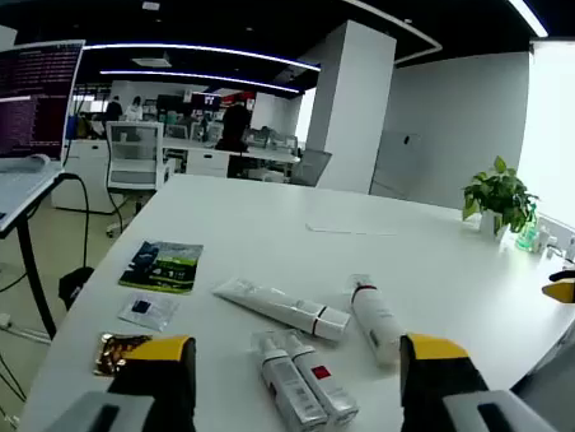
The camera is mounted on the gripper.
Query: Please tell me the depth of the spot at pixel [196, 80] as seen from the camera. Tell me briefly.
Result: Relative to the camera, the spot at pixel [196, 80] sits at a depth of 5120 mm.
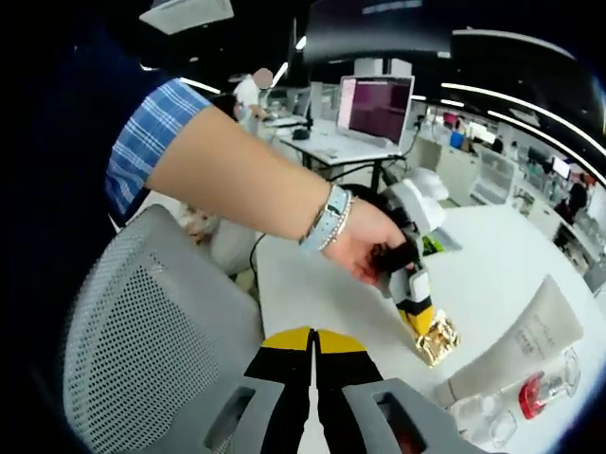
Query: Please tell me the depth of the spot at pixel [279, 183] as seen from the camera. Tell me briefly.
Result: Relative to the camera, the spot at pixel [279, 183] sits at a depth of 160 mm.
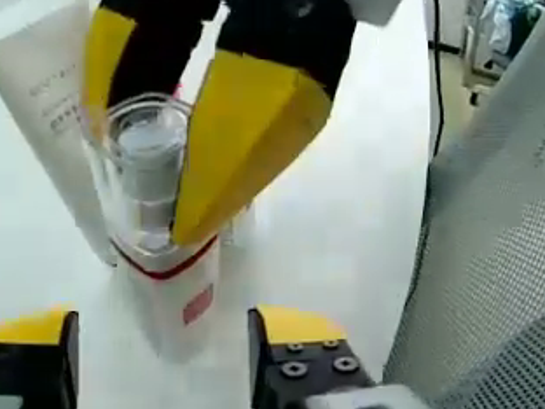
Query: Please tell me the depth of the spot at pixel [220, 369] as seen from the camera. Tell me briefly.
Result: Relative to the camera, the spot at pixel [220, 369] sits at a depth of 210 mm.
